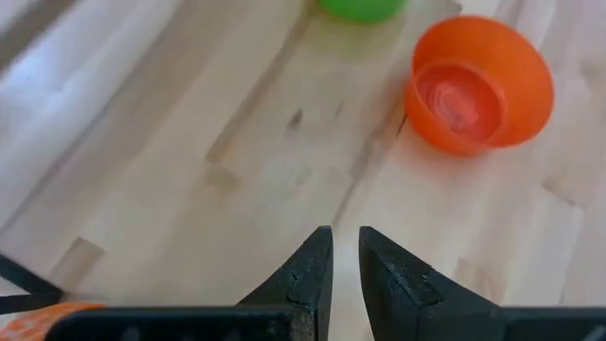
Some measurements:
* **the orange bowl at (x=479, y=91) from gripper fingertips:** 10 inches
